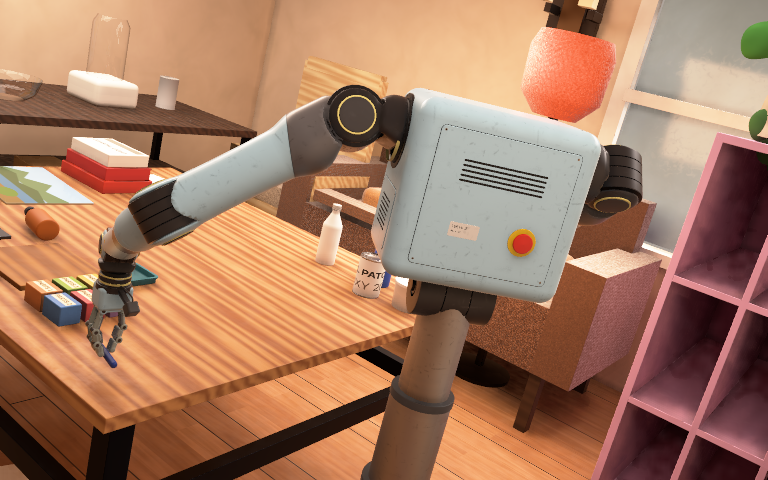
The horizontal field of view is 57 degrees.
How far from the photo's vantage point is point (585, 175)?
1.15 m

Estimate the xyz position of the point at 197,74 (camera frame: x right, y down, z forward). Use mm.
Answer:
(-1347, -1195, 5156)

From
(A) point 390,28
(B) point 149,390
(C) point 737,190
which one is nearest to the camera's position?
(B) point 149,390

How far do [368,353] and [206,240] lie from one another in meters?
0.72

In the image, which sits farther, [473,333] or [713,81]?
[713,81]

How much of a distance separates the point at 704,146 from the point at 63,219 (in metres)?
3.10

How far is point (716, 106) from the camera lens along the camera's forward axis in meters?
3.69

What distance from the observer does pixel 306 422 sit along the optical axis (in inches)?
80.16

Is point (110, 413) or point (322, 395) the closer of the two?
point (110, 413)

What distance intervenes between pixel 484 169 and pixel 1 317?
46.55 inches

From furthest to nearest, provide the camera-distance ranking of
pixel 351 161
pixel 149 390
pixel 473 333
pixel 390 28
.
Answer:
pixel 390 28 → pixel 351 161 → pixel 473 333 → pixel 149 390

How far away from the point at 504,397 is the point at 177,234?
2838 mm

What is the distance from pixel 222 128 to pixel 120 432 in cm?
278.6

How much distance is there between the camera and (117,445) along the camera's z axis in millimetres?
1481

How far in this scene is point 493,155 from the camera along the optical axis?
3.657ft

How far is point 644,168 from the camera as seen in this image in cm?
393.2

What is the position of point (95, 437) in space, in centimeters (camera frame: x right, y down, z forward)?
(-60.1, 41.2, 148.8)

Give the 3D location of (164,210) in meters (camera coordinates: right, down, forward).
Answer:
(-0.346, -0.047, 1.126)

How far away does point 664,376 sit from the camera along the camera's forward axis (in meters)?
3.02

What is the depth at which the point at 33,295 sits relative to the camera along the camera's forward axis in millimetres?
1701

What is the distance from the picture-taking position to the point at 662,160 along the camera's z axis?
152.46 inches

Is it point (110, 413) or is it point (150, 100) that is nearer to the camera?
point (110, 413)

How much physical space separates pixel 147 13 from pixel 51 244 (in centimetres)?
306.1
